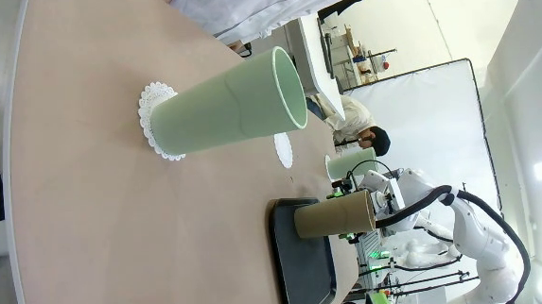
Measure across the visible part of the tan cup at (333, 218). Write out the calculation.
True size ≈ 7.1 cm
Edge pixels: (330, 200), (337, 234)
Apparent size = √((337 − 330)² + (234 − 200)²) = 35 px
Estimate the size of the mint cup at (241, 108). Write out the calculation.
True size ≈ 17.2 cm
Edge pixels: (160, 146), (300, 82)
Apparent size = √((300 − 160)² + (146 − 82)²) = 154 px
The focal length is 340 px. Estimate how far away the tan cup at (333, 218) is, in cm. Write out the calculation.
Distance from the camera = focal length × true size / apparent size = 340 × 7.1 / 35 = 69.0 cm
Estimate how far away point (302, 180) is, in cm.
83.2
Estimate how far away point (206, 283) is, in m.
0.397
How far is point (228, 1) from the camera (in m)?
0.713
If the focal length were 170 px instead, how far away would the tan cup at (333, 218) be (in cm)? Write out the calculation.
Distance from the camera = focal length × true size / apparent size = 170 × 7.1 / 35 = 34.5 cm
